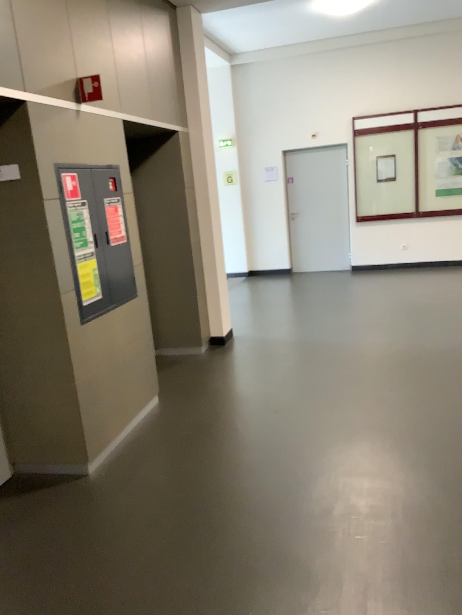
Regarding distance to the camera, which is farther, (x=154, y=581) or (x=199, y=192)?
(x=199, y=192)

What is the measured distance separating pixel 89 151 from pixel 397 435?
8.31 feet

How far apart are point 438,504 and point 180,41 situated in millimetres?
4117

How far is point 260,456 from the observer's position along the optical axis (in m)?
3.05

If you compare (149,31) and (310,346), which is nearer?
(149,31)

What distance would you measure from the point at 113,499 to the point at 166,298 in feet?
8.04

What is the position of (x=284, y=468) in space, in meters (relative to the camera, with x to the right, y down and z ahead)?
(0.30, 0.94, 2.90)

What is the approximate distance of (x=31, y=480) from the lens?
3.00 meters

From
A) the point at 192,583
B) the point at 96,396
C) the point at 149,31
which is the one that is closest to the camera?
the point at 192,583

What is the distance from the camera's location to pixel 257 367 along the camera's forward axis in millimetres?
4520

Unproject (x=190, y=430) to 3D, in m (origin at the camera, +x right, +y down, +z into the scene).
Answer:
(-0.27, 0.87, 3.47)

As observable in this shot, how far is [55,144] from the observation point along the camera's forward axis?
2.78 m

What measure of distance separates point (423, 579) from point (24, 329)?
2315mm

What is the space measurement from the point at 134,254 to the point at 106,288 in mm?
507

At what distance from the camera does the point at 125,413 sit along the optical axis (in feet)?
11.4

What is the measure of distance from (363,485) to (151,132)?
3224mm

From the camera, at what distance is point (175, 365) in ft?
15.6

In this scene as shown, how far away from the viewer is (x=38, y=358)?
2934 millimetres

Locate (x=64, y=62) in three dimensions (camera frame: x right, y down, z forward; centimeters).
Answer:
(-92, -133, 288)

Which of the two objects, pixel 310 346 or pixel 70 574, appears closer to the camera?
pixel 70 574

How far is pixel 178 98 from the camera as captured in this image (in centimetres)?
458

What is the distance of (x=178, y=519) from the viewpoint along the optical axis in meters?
2.54

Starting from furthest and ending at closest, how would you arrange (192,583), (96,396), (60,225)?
1. (96,396)
2. (60,225)
3. (192,583)
